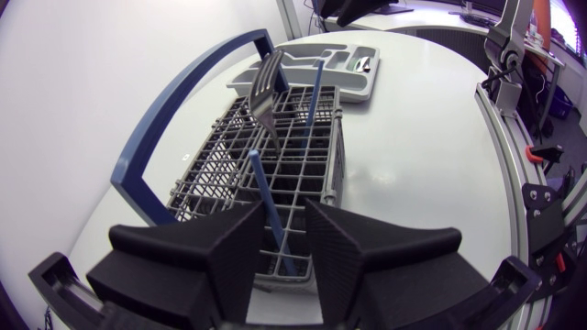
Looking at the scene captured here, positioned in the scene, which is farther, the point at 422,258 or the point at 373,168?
the point at 373,168

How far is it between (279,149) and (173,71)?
2.194 feet

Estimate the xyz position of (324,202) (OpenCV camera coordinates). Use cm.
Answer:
(2.7, 3.6, 13.7)

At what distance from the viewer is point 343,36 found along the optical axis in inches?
29.87

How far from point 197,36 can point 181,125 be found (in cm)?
40.6

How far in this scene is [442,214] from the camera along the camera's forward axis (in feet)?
0.652

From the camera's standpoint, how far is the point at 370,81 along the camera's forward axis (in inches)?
15.36

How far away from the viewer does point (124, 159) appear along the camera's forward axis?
7.4 cm

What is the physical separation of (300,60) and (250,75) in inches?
6.39

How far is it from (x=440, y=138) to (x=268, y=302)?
0.351 metres

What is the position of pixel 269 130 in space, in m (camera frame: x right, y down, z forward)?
(-0.012, -0.015, 0.163)

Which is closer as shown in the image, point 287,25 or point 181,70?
point 181,70

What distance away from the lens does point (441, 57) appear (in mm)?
466

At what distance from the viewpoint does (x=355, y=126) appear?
1.167ft

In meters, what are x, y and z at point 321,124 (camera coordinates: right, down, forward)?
(0.036, -0.025, 0.203)

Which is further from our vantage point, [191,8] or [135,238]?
[191,8]

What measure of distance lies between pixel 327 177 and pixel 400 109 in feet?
0.978

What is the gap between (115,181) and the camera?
69 mm

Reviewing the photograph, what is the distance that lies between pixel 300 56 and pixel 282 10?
1.223ft

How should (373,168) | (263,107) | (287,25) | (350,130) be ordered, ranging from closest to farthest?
(263,107) < (373,168) < (350,130) < (287,25)

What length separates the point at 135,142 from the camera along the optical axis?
0.258 ft

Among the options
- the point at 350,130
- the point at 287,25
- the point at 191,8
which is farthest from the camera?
the point at 287,25

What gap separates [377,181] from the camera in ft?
0.874
